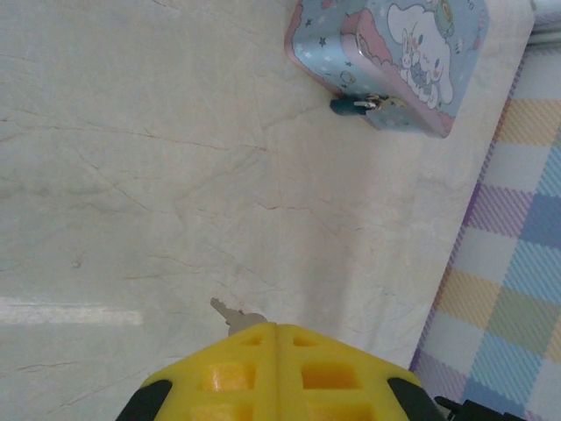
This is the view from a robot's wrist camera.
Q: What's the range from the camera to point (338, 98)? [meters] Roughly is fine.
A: About 0.32 m.
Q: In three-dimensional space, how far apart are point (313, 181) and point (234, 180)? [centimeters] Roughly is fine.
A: About 9 cm.
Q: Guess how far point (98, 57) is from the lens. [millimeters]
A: About 196 mm.
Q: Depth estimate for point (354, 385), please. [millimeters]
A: About 66 mm.
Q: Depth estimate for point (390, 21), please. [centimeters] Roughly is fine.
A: About 24 cm.
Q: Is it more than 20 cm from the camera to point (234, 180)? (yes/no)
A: Yes.
